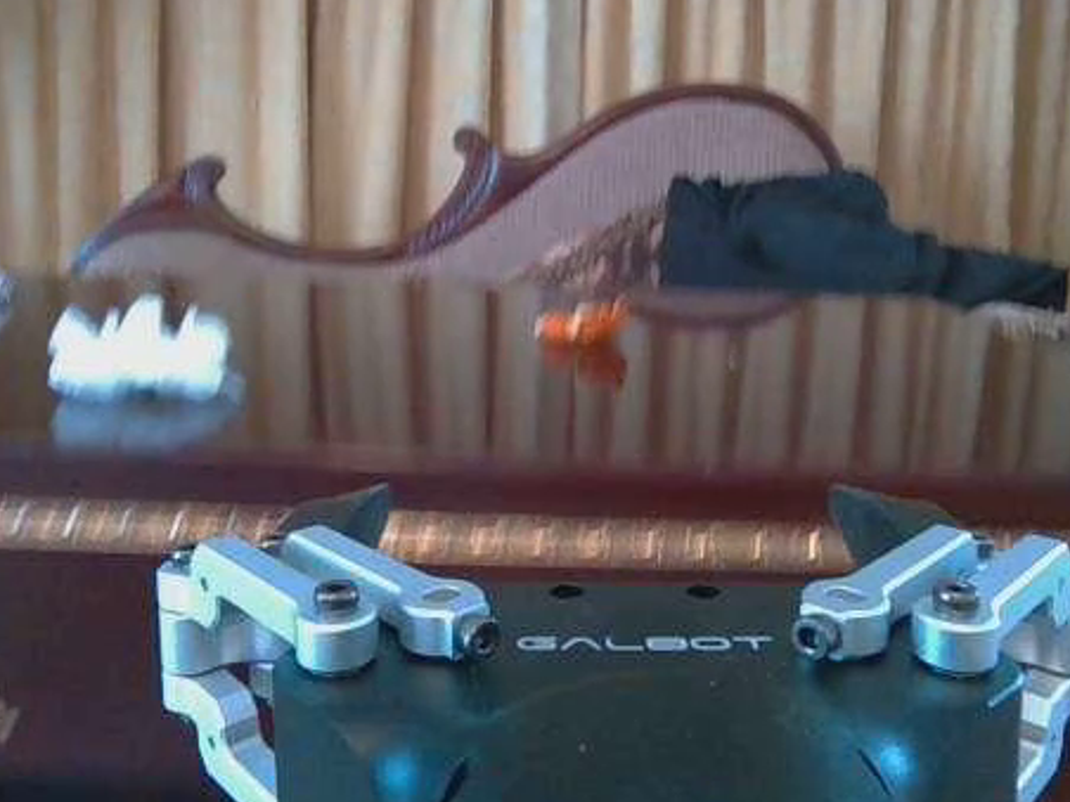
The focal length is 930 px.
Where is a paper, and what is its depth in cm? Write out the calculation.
Position in the image: (138, 344)
Opposite edges: (48, 347), (230, 347)
Size in the image = 230 - 48 = 182 px
Physical size ≈ 8.0 cm
Depth = focal length * physical size / size in the image = 930 * 8.0 / 182 = 40.9 cm
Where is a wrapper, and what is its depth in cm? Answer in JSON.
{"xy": [583, 325], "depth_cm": 56.6}
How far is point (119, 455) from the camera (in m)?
0.363
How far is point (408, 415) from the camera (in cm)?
41.7
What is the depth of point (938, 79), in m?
2.448
